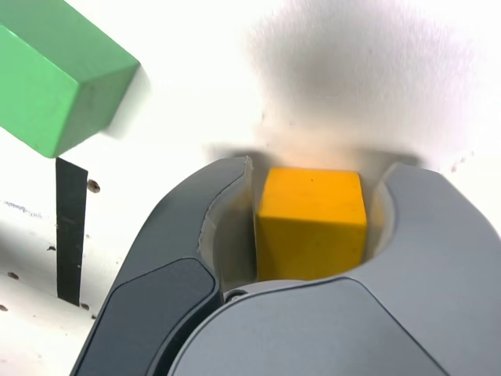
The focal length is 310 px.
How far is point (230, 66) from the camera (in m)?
0.13
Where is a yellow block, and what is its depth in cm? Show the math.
Location: (311, 221)
Endpoints: (257, 224), (365, 224)
Size in the image = 365 - 257 = 108 px
Real size ~ 3.9 cm
Distance = focal length * real size / size in the image = 310 * 3.9 / 108 = 11.2 cm
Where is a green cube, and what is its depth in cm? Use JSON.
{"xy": [66, 76], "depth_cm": 10.0}
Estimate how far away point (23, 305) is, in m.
0.28
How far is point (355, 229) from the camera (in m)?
0.11
